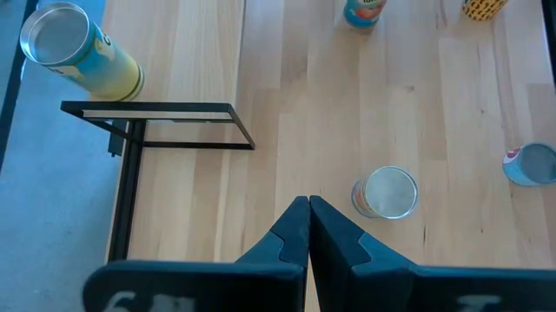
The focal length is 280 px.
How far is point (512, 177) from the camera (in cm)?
44.2
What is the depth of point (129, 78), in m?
0.337
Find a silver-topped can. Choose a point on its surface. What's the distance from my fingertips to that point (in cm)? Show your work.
Where the fingertips would meet: at (306, 208), depth ~ 11.0 cm
Silver-topped can: at (64, 42), depth ~ 27.1 cm
Ahead = object depth - fingertip depth = 27.1 - 11.0 = 16.1 cm
Right of the fingertips ~ -22.0 cm
Down from the fingertips ~ -13.3 cm
Straight-line distance = sqrt(ahead**2 + right**2 + down**2) = sqrt(16.1**2 + (-22.0)**2 + (-13.3)**2) = 30.3 cm
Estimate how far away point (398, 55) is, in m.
0.505
